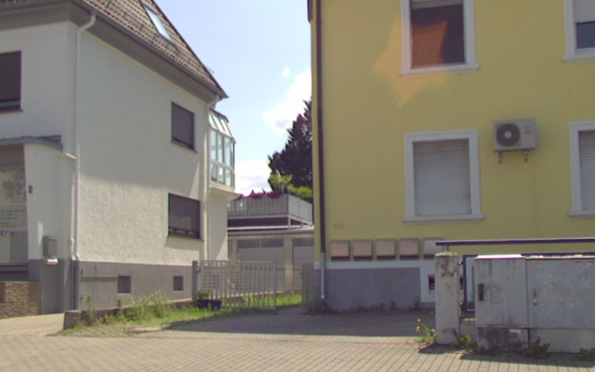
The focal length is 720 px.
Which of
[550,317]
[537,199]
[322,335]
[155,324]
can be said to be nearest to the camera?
[550,317]

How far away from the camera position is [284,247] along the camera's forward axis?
3938 cm

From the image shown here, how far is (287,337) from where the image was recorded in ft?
34.2

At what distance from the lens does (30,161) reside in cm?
1628

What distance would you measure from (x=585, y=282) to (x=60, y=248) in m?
12.4

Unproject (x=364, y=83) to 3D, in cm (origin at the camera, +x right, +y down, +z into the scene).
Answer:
(140, -211, 1556)

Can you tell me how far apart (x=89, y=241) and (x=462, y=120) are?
9604mm

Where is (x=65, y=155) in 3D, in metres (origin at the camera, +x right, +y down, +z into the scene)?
(-5.66, -0.72, 17.25)

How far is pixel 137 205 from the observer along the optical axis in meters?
20.6

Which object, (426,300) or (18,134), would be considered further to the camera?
(18,134)

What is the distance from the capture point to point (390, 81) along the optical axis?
608 inches

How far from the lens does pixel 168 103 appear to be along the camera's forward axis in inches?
908

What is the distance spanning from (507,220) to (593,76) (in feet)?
10.5

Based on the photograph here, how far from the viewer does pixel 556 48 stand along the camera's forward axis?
48.4 feet

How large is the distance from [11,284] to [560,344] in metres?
11.4

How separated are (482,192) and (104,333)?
7.98m

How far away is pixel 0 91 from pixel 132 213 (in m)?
4.75

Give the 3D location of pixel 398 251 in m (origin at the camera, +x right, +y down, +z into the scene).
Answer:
(2.09, 1.34, 14.96)

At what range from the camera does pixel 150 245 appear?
69.7 ft

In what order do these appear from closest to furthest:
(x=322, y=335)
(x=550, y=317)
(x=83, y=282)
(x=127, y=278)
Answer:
(x=550, y=317) < (x=322, y=335) < (x=83, y=282) < (x=127, y=278)

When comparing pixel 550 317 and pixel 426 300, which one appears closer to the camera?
pixel 550 317

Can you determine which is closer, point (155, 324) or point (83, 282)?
point (155, 324)

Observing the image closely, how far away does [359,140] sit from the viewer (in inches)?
608
